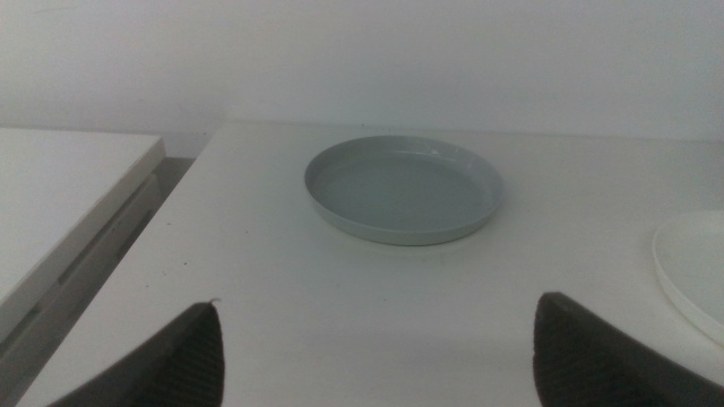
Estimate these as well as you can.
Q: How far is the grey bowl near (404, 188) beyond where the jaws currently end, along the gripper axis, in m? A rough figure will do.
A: Approx. 0.36 m
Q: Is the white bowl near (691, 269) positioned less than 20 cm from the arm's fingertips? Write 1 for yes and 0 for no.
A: 0
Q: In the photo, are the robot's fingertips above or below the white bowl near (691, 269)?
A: Below
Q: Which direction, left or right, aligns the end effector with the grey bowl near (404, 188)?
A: Right
